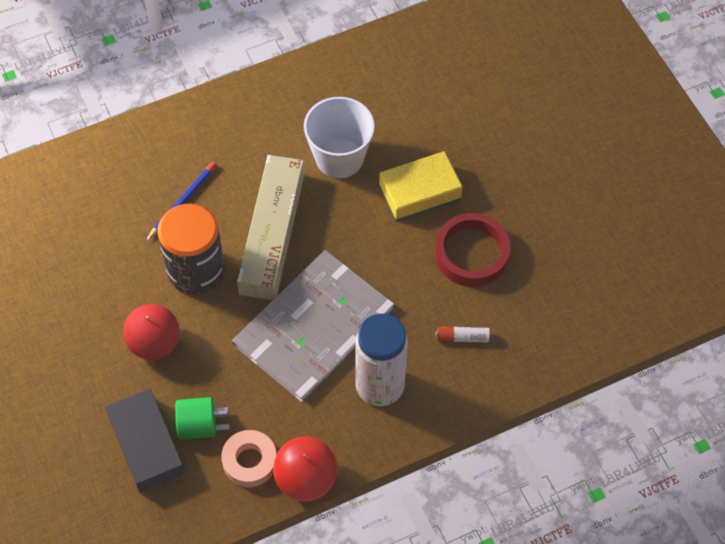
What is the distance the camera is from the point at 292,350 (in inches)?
70.73

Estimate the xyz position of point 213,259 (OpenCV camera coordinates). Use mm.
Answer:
(-184, -15, 1790)

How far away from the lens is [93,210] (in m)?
1.906

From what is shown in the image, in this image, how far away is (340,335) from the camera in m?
1.807

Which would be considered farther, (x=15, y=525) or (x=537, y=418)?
(x=537, y=418)

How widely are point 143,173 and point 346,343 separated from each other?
0.374 m

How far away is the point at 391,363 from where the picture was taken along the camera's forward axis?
65.61 inches

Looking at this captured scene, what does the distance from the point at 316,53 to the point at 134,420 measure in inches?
23.78

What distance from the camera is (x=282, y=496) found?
172.0 cm

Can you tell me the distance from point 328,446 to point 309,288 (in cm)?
23.2

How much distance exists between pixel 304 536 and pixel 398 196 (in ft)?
3.039

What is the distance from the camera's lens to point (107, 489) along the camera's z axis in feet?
5.654

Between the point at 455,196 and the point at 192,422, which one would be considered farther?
the point at 455,196

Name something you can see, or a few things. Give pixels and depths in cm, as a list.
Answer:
- can [192, 248]: 175.3 cm

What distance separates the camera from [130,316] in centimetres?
177.1

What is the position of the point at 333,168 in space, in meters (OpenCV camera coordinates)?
(-0.038, -0.135, 1.903)

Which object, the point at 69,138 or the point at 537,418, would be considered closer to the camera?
the point at 69,138

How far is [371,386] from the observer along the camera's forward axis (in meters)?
1.723
